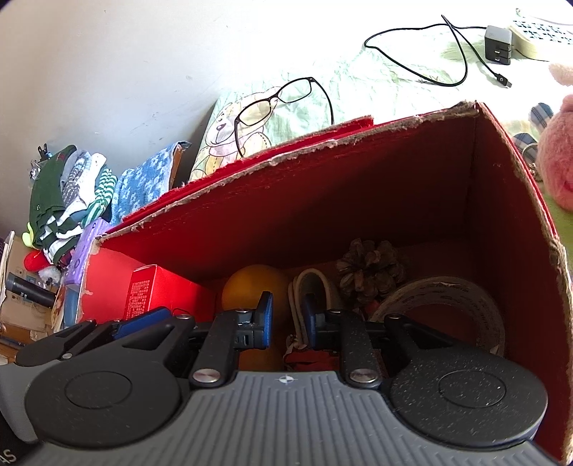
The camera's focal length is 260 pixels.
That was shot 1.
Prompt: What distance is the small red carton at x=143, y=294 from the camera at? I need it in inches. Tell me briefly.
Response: It's about 8.1 inches away.

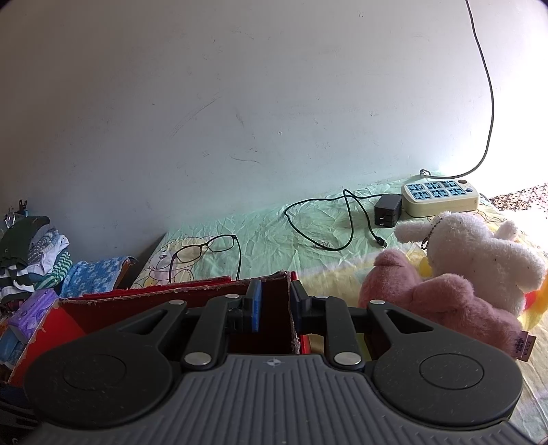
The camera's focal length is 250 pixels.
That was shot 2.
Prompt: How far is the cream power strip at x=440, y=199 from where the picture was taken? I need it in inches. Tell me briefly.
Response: I'd say 16.5 inches.

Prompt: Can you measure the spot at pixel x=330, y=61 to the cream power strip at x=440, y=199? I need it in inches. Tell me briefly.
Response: Estimated: 14.6 inches.

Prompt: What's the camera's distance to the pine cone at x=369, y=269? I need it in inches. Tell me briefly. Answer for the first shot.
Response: Somewhere near 6.9 inches.

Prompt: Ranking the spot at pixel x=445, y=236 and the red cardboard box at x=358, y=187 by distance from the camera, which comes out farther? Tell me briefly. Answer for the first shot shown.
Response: The spot at pixel x=445, y=236 is the farther one.

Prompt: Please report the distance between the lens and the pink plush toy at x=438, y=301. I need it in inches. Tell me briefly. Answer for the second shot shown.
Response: Somewhere near 5.9 inches.

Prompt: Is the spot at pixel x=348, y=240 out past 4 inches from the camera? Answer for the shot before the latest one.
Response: yes

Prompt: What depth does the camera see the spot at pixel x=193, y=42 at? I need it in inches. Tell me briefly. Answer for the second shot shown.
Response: I'd estimate 17.5 inches.

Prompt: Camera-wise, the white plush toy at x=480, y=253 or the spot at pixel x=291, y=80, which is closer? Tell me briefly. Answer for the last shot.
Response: the white plush toy at x=480, y=253

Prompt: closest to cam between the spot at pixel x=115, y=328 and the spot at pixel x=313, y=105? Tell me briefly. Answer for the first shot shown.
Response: The spot at pixel x=115, y=328 is closest.

